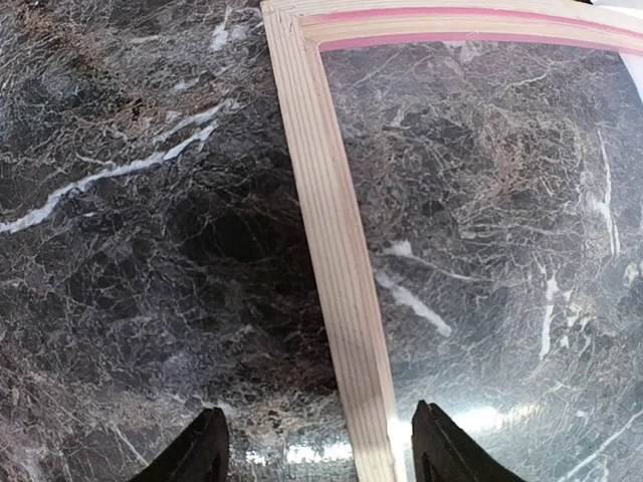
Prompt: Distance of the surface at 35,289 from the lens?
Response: It's about 13.2 cm away.

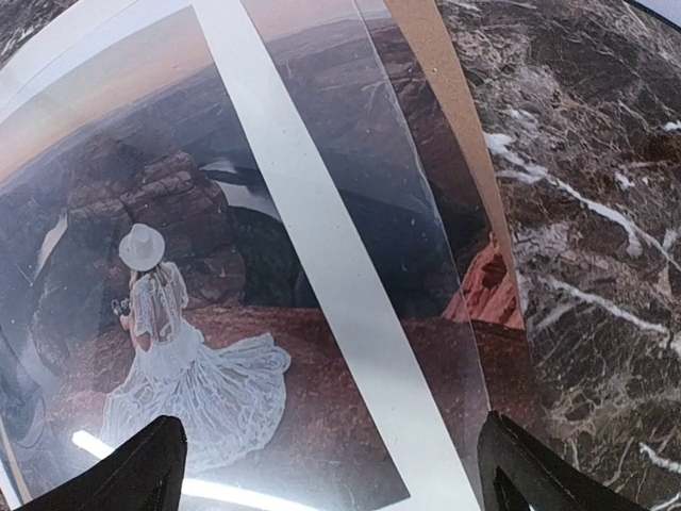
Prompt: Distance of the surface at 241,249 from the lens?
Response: It's about 14.7 cm away.

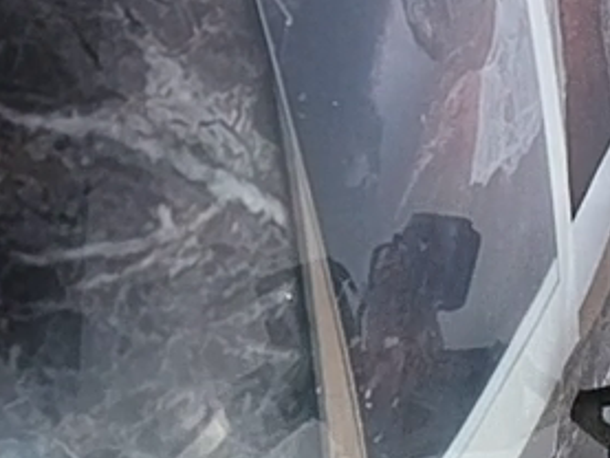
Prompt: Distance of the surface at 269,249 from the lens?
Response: It's about 16.0 cm away.

